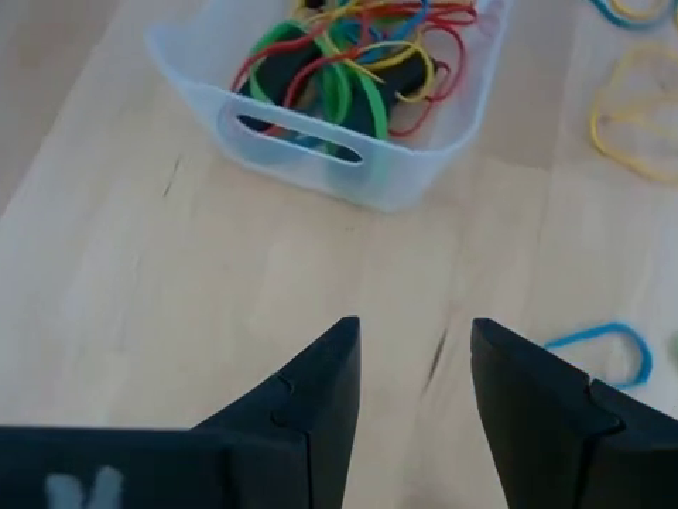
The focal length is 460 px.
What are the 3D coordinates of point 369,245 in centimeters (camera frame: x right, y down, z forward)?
(1.7, -0.5, 24.8)

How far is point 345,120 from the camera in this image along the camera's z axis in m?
0.243

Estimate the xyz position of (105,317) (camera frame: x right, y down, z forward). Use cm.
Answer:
(-11.7, 3.1, 23.3)

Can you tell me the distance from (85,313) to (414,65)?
21.8 cm

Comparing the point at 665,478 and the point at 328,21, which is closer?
the point at 665,478

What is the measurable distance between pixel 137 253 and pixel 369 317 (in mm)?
125

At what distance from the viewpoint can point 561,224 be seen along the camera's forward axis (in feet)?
0.840

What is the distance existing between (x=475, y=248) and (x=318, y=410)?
205 mm

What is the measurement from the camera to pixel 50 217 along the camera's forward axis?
0.812 feet

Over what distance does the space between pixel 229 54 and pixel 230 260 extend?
5.12 inches

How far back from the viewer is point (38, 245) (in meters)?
0.243

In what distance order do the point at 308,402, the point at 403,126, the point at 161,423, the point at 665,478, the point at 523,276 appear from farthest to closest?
1. the point at 403,126
2. the point at 523,276
3. the point at 161,423
4. the point at 308,402
5. the point at 665,478

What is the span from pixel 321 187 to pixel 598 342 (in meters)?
0.172

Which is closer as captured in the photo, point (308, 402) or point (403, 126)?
point (308, 402)

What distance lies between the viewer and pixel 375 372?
0.229 meters

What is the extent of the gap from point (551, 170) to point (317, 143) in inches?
5.56

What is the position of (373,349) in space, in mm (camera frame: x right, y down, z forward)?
(18, 49, 232)

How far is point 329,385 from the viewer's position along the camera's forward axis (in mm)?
71

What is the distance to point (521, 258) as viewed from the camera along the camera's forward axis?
249 mm

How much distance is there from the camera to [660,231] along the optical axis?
257 millimetres

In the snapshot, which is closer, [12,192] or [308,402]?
[308,402]

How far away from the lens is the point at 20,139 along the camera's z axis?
0.260m

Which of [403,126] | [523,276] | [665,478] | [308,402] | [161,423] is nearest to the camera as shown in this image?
[665,478]
